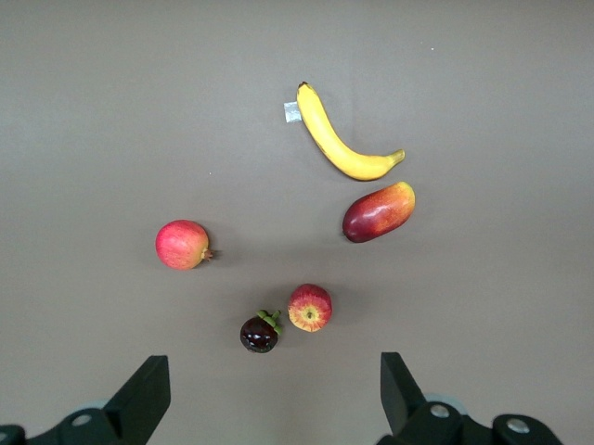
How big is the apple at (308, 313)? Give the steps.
Actual size ≈ 7.1 cm
Opposite edges: (303, 329), (317, 285)
Size in the image = √((317 − 303)² + (329 − 285)²) = 46 px
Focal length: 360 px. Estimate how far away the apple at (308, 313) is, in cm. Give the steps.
Depth = focal length × actual size / size in the image = 360 × 7.1 / 46 = 55.6 cm
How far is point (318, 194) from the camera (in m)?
0.574
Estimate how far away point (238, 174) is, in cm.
57.3
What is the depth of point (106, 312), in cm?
62.0
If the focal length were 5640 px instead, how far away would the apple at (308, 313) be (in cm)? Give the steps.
Depth = focal length × actual size / size in the image = 5640 × 7.1 / 46 = 870.5 cm
